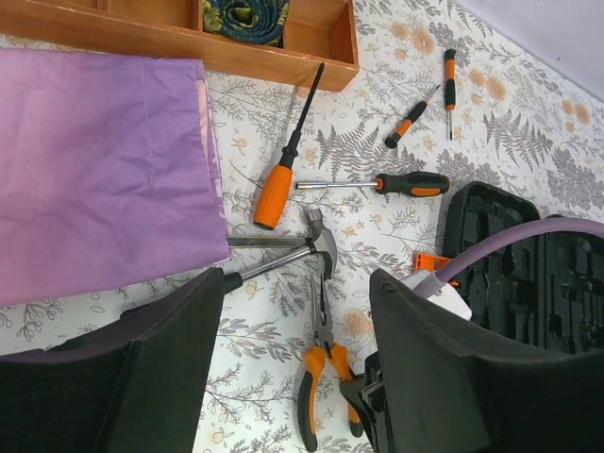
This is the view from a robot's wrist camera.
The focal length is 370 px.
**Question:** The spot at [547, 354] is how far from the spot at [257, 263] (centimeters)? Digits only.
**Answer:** 31.0

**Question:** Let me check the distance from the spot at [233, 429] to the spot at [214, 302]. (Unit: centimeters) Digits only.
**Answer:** 24.3

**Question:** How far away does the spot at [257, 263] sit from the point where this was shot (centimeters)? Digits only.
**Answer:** 36.5

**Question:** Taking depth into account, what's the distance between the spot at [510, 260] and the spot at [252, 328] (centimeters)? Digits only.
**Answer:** 34.4

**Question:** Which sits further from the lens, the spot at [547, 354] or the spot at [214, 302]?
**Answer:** spot at [214, 302]

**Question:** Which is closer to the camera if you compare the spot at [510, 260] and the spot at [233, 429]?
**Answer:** spot at [233, 429]

